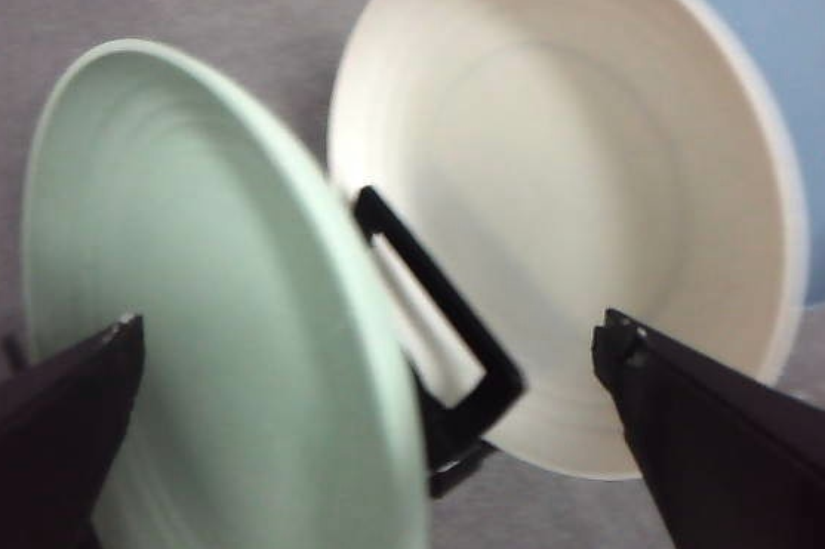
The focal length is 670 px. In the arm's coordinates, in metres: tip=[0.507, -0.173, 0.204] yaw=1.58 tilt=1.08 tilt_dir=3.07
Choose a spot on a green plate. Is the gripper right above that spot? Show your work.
Green plate: pixel (199, 302)
Spot straight below the gripper: (363, 373)
Gap right in the picture ≈ -0.047 m
Gap up in the picture ≈ 0.051 m
Picture right, in the arm's axes = (cos(yaw), sin(yaw)) = (cos(1.58), sin(1.58)) = (-0.009, 1.000)
Picture up, in the arm's axes = (-sin(yaw), cos(yaw)) = (-1.000, -0.009)
Move = gap right · picture right + gap up · picture up = -0.047 · (-0.009, 1.000) + 0.051 · (-1.000, -0.009) = (-0.051, -0.047) m
Target = tip + move = (0.507, -0.173) + (-0.051, -0.047) = (0.456, -0.220) m
Distance to move = √((-0.051)² + (-0.047)²) = 0.069 m
Lined up (within 0.02 m)? 0.069 ≥ 0.02, so no
